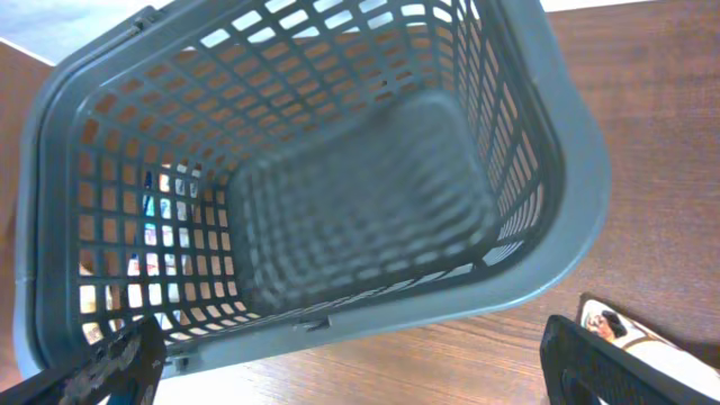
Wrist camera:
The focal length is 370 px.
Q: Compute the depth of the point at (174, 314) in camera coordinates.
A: Close to 16.0 inches.
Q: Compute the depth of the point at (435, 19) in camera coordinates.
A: Close to 13.8 inches.
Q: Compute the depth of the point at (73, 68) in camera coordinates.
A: Close to 13.4 inches.
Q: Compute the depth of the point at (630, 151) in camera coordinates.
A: Close to 16.0 inches.
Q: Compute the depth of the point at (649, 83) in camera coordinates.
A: Close to 16.3 inches.
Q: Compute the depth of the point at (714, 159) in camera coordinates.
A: Close to 14.9 inches.
